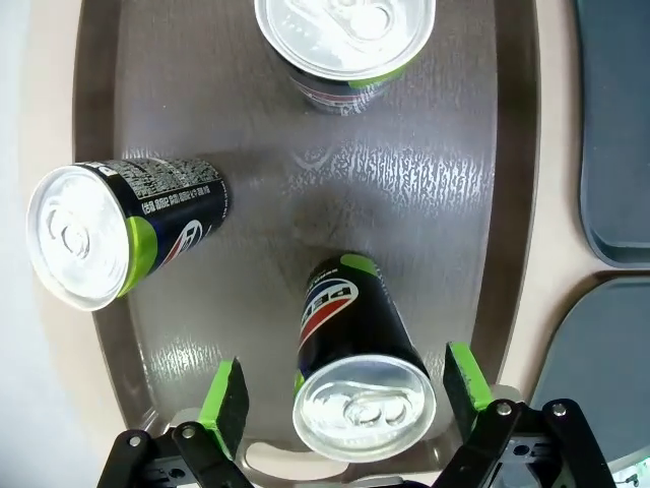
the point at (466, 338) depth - 24.6 cm
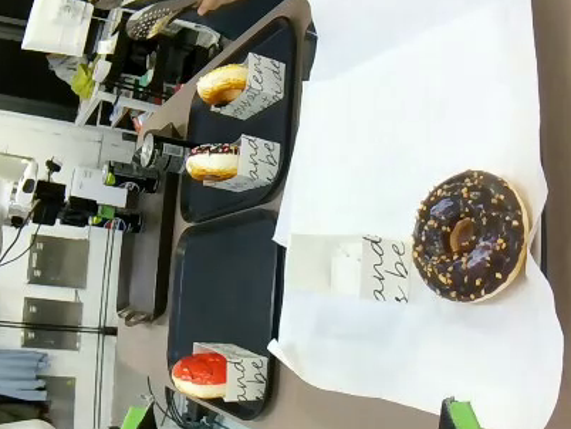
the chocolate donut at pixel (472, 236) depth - 32.8 cm
